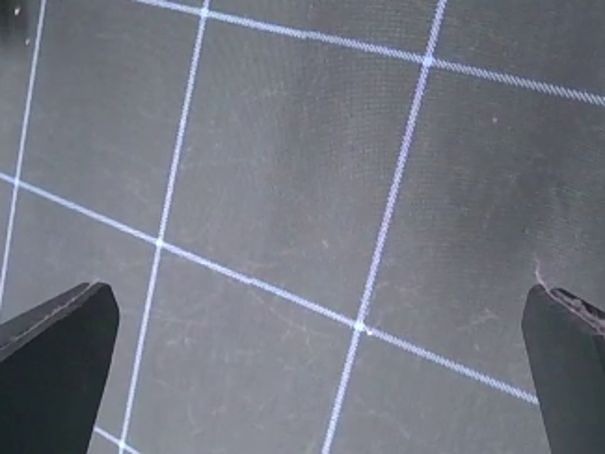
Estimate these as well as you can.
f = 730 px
Operator: Tell me the distance between the camera and point (520, 361).
[1] 0.422 meters
[2] 0.265 meters
[3] 0.166 meters
Robot: 2
Operator: how about point (92, 332), is it farther than 0.2 meters from the camera
[1] No
[2] Yes
Robot: 1
Operator: Please compute the straight-line distance between point (131, 419) and point (414, 226).
[1] 0.372 meters
[2] 0.091 meters
[3] 0.184 meters
Robot: 3
Operator: Ranking point (397, 201) and point (131, 419) by distance from the camera, which comes out farther?
[1] point (131, 419)
[2] point (397, 201)
Robot: 1
Operator: Which has the lower depth value, point (384, 347) or point (80, 112)?
[1] point (384, 347)
[2] point (80, 112)
Robot: 1
Operator: What distance is point (414, 226) from the camera at?
[1] 0.192 meters
[2] 0.282 meters
Robot: 2
